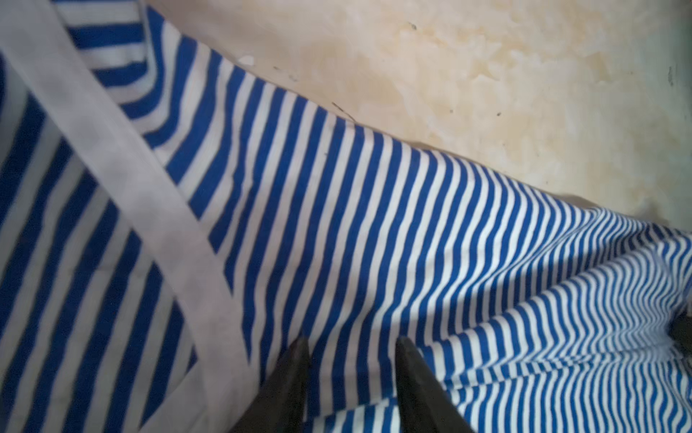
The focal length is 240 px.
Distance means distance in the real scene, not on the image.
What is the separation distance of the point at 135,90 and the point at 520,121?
0.211 metres

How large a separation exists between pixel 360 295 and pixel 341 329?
1.6 centimetres

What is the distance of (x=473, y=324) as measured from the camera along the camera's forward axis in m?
0.132

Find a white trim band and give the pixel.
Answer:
[131,180]

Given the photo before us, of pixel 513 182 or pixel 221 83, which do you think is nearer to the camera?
pixel 221 83

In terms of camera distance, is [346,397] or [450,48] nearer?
[346,397]

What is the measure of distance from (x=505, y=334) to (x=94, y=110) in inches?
7.63

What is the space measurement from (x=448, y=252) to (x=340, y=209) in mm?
63

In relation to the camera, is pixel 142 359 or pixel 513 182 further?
pixel 513 182

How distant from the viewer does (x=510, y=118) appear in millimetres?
164

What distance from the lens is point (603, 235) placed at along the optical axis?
0.574ft

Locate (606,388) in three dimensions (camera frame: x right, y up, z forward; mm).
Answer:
(174, -110, 162)

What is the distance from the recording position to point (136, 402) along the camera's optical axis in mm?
82

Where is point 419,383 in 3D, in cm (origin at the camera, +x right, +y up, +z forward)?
(2.1, -4.6, 7.0)

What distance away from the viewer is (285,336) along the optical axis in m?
0.099

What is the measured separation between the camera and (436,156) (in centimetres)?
12.9

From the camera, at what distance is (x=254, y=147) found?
0.101m

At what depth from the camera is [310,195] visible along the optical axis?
10.7 cm
